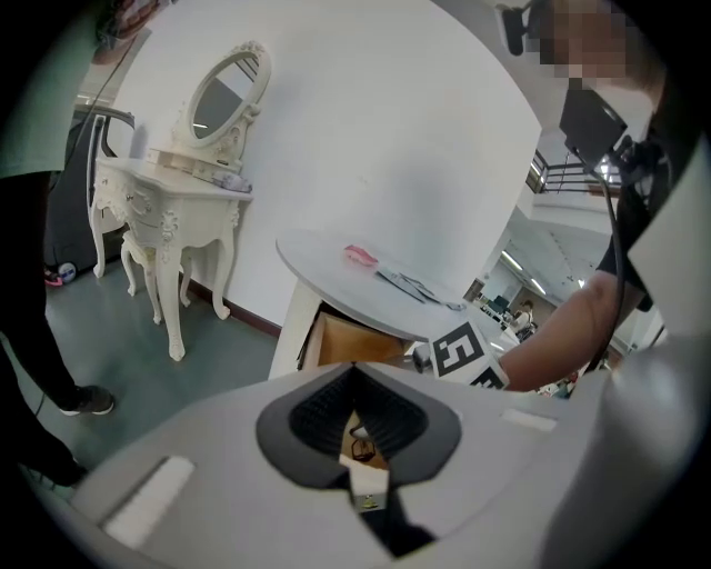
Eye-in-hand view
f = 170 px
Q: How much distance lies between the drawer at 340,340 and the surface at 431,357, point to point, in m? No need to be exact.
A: 0.27
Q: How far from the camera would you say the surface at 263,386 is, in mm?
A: 74
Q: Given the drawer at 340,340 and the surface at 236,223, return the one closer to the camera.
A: drawer at 340,340
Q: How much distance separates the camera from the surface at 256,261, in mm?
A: 822
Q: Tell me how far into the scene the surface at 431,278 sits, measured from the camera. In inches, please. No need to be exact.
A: 32
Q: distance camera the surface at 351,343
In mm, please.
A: 415
